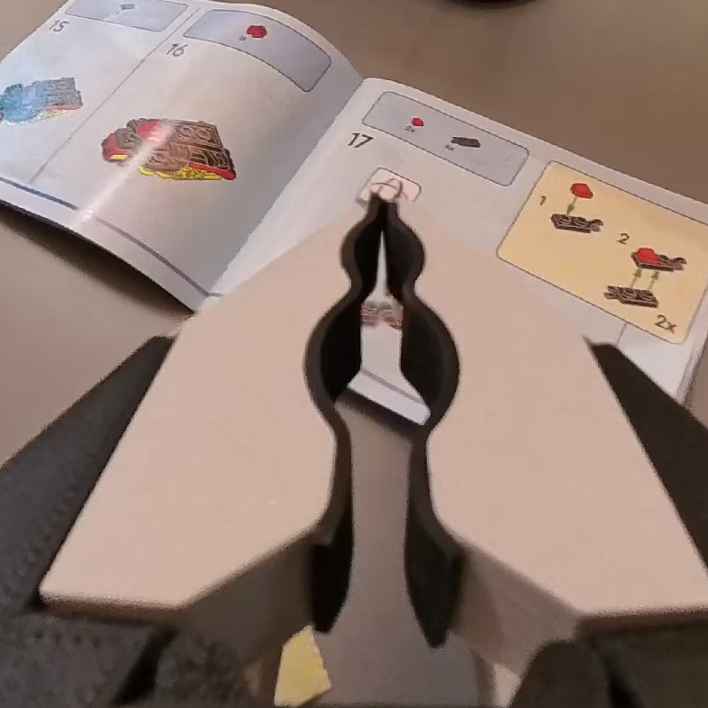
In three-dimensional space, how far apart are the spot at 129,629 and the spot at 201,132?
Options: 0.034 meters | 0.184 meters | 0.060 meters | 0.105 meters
0.184 meters
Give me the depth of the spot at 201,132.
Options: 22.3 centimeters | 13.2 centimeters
22.3 centimeters
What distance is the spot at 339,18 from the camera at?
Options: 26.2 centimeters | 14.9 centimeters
26.2 centimeters
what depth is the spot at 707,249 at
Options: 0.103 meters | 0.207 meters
0.207 meters
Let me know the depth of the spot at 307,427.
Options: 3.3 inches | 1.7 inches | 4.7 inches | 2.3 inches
3.3 inches
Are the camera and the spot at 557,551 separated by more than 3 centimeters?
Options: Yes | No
Yes
